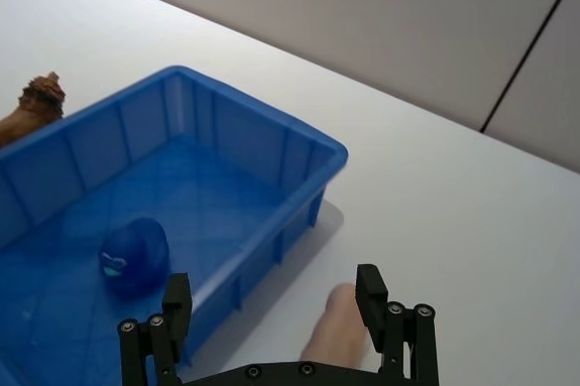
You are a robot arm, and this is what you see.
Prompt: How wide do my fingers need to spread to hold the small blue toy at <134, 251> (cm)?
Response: 4.5 cm

